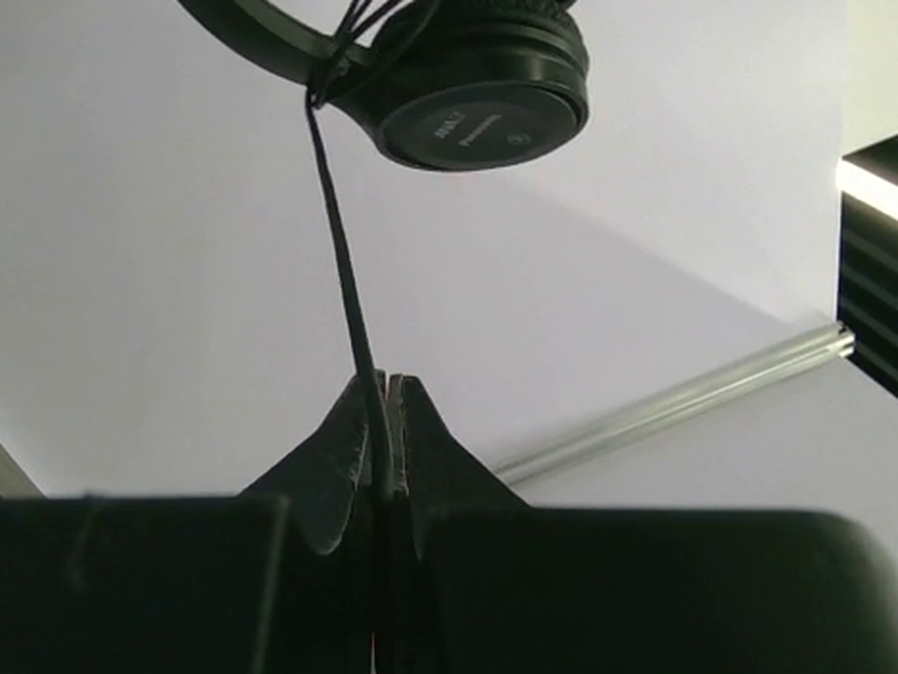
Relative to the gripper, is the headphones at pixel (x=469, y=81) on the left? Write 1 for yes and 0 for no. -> 0
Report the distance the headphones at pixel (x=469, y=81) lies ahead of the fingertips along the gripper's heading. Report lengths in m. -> 0.110 m
